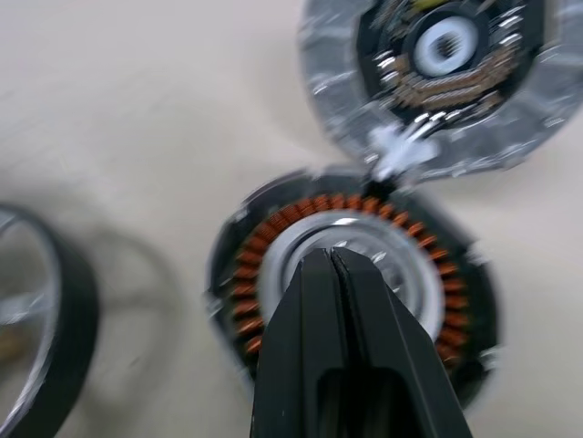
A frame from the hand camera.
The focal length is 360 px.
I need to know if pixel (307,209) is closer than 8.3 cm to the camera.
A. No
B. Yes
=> A
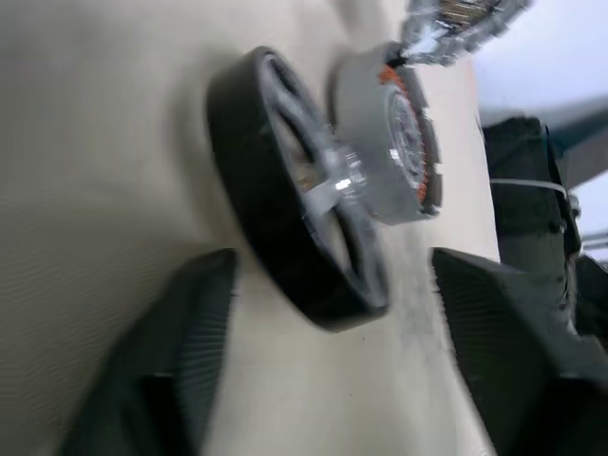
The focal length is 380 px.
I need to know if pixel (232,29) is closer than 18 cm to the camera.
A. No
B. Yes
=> B
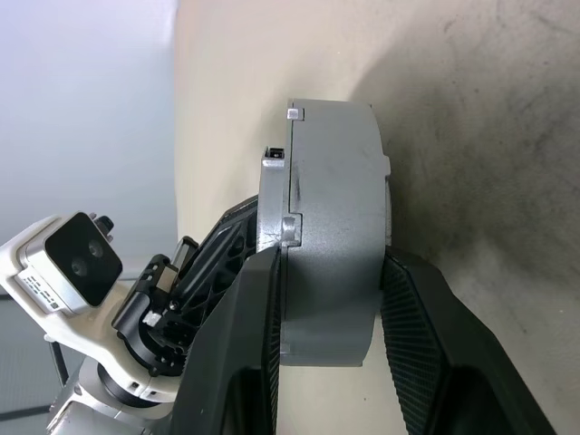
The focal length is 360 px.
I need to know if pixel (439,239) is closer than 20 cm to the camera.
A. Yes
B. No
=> A
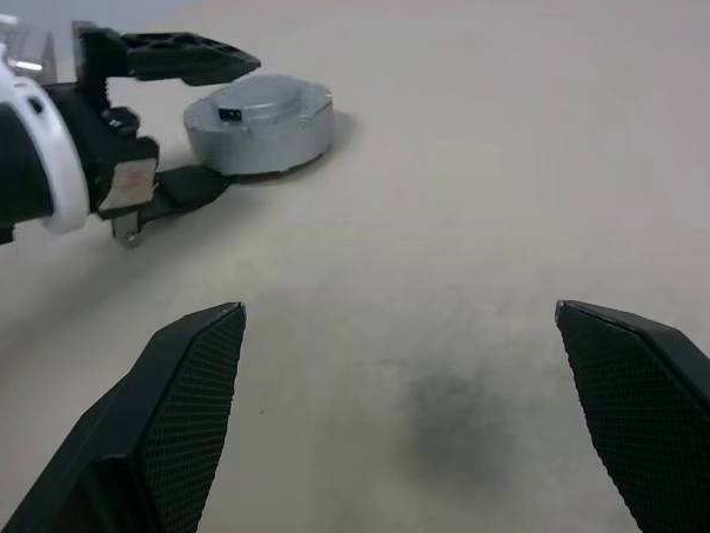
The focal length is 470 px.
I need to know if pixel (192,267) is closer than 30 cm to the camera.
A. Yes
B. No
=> A
